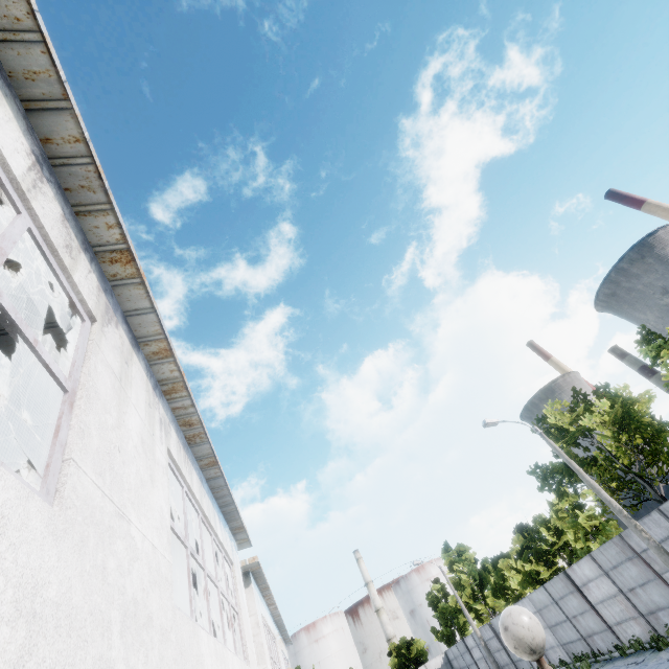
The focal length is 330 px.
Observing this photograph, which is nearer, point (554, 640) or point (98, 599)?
point (98, 599)

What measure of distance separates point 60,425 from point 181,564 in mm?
9521

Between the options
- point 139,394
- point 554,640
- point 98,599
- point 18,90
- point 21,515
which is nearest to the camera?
point 21,515

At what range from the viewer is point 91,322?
355 cm

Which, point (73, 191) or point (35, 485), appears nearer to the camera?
point (35, 485)

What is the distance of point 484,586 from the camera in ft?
116

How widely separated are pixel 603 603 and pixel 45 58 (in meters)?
28.5

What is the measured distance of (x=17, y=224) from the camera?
259cm

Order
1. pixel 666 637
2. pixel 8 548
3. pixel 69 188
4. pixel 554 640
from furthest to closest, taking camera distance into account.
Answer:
pixel 554 640 → pixel 666 637 → pixel 69 188 → pixel 8 548

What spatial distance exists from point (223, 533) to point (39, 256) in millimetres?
7741

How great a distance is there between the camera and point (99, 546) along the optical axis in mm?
2457

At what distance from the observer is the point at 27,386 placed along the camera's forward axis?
182 inches

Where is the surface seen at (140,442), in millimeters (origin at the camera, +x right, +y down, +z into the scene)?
(-2280, 1272, 3934)

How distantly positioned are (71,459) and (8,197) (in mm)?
2088

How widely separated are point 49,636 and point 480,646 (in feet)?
145

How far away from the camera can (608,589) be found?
1761cm

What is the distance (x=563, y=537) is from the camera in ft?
88.6

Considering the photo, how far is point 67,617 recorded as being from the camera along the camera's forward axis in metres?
1.92

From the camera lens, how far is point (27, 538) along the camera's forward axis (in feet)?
5.80

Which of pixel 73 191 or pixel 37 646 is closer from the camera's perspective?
pixel 37 646

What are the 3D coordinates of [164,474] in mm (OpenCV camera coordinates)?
(-2327, 1912, 4582)

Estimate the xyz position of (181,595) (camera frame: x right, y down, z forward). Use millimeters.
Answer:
(-4199, 7151, 9172)

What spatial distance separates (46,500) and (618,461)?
26312mm
